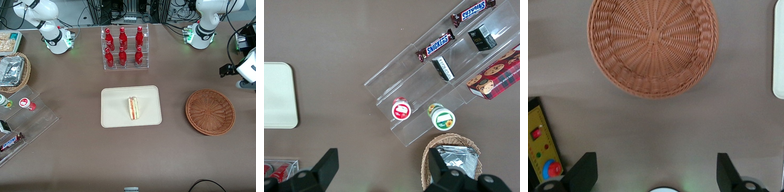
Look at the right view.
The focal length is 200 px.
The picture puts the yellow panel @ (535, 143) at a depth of 56.1 cm.
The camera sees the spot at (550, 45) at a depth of 53.8 cm.
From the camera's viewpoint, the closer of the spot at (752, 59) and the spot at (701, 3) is the spot at (701, 3).
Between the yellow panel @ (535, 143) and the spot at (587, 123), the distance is 13.3 cm.
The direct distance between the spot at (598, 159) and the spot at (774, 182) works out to 57.4 cm.
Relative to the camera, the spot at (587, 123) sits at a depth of 61.9 cm.
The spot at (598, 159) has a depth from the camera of 66.6 cm.
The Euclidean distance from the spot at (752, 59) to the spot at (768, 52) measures 4.1 cm.
